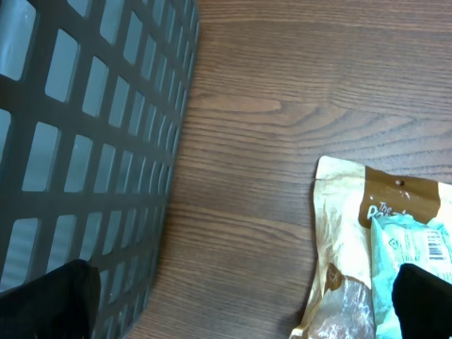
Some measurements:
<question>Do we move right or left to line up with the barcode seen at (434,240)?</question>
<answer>right</answer>
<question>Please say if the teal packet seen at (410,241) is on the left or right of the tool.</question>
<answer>right</answer>
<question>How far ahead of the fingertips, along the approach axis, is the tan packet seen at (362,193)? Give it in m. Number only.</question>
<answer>0.166</answer>
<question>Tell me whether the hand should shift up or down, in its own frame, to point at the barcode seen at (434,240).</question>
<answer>down</answer>
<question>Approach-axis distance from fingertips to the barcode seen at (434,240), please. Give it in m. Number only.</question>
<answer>0.131</answer>
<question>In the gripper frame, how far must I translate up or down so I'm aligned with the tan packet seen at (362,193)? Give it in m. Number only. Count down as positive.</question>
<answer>0.067</answer>
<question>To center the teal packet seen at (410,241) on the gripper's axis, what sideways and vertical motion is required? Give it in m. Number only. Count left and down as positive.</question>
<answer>[-0.138, 0.088]</answer>
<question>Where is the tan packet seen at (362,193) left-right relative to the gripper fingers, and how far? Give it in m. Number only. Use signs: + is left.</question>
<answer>-0.109</answer>
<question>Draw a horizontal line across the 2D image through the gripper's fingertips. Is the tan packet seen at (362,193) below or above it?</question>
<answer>above</answer>
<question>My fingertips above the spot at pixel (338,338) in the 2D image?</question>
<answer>yes</answer>
